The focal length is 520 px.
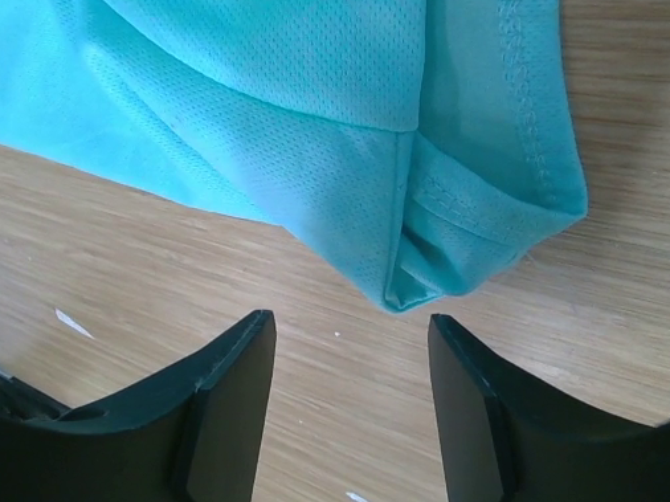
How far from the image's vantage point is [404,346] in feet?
0.658

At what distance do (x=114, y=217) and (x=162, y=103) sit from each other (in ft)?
0.411

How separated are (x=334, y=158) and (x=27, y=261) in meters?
0.295

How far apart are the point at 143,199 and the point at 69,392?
308 mm

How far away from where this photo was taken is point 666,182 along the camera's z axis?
0.120 metres

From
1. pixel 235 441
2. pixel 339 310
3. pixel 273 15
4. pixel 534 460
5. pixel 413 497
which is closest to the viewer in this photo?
pixel 534 460

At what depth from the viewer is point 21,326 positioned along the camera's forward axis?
43.2 centimetres

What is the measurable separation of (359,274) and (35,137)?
17.2cm

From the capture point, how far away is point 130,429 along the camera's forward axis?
0.060 m

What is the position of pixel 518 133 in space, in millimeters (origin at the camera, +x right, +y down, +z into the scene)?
(46, -29, 127)

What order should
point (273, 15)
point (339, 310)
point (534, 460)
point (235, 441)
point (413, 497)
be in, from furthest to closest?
point (413, 497), point (339, 310), point (273, 15), point (235, 441), point (534, 460)

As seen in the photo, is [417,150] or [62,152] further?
[62,152]

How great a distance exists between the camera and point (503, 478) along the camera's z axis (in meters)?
0.070

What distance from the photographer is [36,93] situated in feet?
0.723

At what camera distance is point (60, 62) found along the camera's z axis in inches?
8.05

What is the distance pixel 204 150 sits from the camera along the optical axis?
6.05 inches

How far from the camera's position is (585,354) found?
158 millimetres

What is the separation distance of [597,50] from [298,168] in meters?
0.078

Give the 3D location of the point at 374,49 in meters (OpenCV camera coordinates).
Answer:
(0.010, -0.048, 0.125)

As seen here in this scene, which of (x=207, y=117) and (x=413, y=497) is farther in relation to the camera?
(x=413, y=497)

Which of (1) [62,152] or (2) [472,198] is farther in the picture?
(1) [62,152]

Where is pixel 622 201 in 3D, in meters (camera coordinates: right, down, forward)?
(0.073, -0.012, 0.128)

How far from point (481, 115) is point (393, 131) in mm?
22
